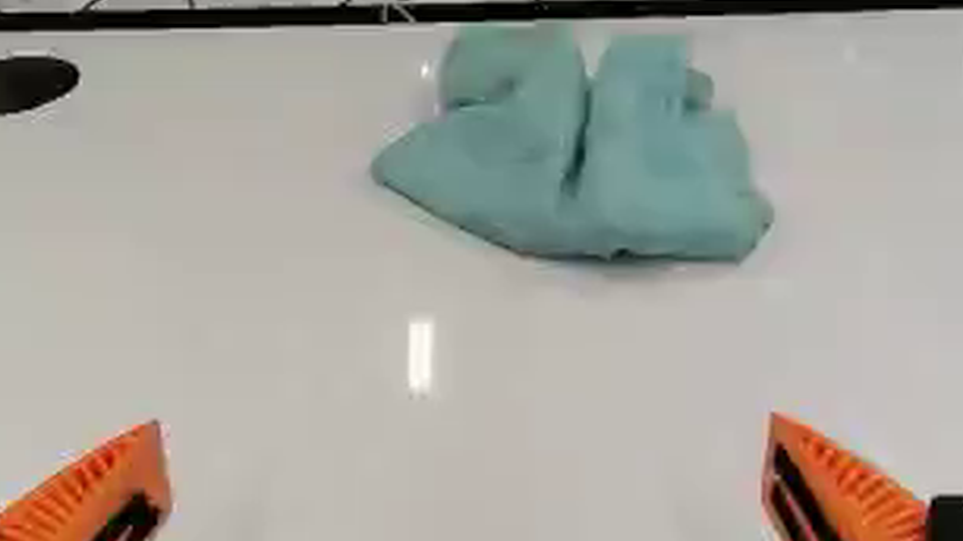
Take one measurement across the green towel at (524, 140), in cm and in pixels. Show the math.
Physical size ~ 19.6 cm
Opposite edges: (401, 138), (744, 145)
Apparent size = sqrt((744 - 401)**2 + (145 - 138)**2) = 343 px
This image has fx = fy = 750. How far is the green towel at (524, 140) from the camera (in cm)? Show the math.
Depth = focal length * physical size / apparent size = 750 * 19.6 / 343 = 42.9 cm
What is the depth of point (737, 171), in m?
0.409
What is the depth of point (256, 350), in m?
0.320
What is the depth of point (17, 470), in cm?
27.1
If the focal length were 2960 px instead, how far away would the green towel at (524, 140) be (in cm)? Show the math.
Depth = focal length * physical size / apparent size = 2960 * 19.6 / 343 = 169.1 cm
